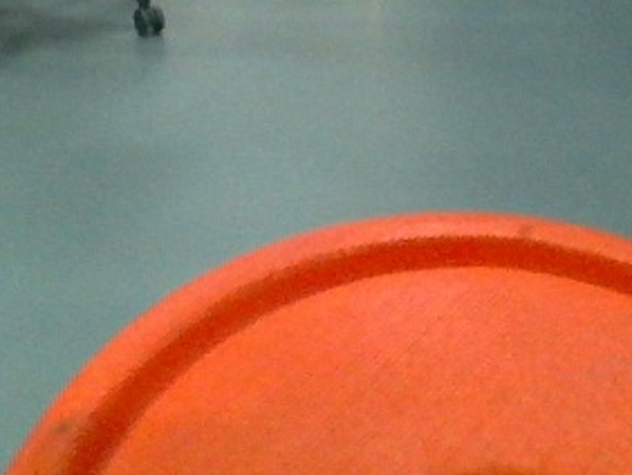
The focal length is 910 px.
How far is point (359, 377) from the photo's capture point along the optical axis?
112mm

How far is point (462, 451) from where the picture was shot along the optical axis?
10.4 centimetres

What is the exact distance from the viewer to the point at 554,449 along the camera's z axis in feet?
0.343

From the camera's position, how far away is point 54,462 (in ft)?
0.345

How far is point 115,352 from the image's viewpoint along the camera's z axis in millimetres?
117

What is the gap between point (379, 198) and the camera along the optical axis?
126.5 cm

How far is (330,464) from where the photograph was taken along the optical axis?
4.10 inches

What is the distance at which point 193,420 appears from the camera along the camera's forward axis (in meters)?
0.109
